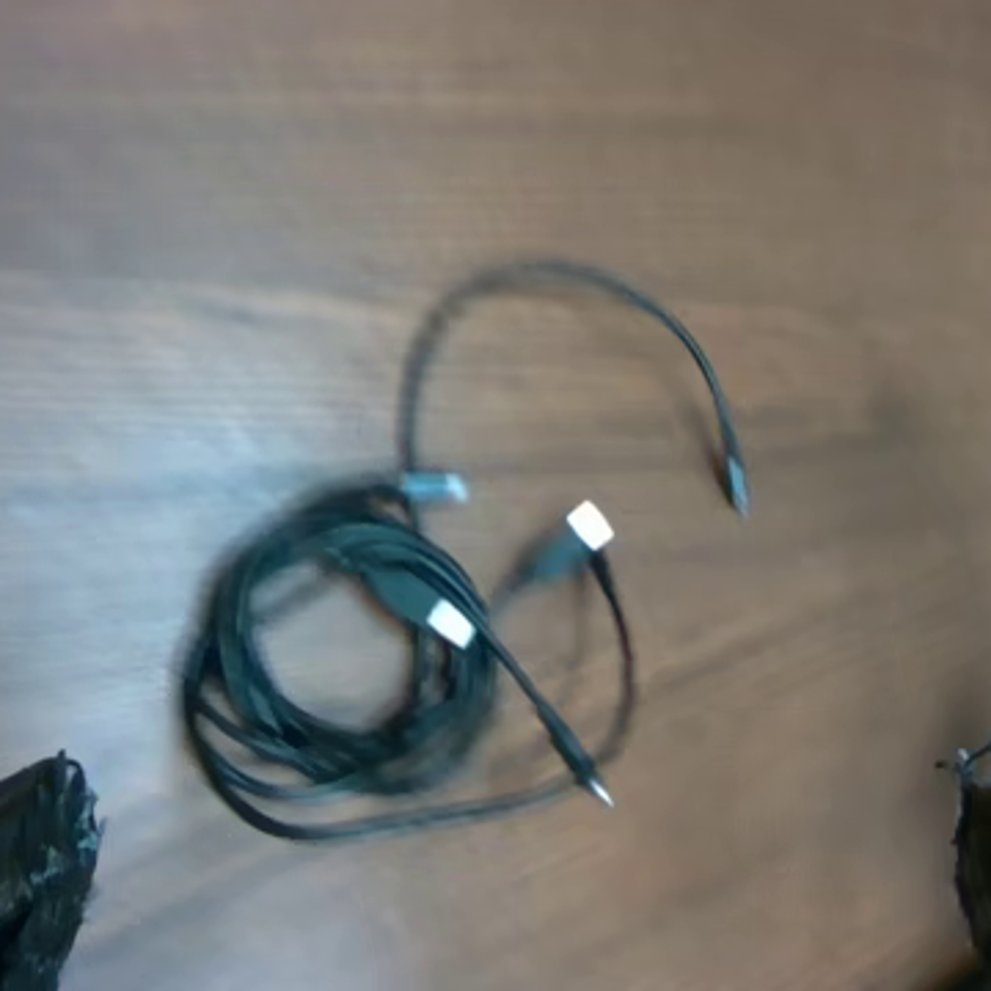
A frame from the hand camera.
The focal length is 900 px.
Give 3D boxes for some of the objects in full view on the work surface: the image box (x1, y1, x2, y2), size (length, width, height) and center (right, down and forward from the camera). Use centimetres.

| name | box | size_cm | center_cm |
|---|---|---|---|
| black USB cable | [182, 262, 749, 840] | [25.6, 16.9, 2.2] | [0.2, 2.8, 36.7] |

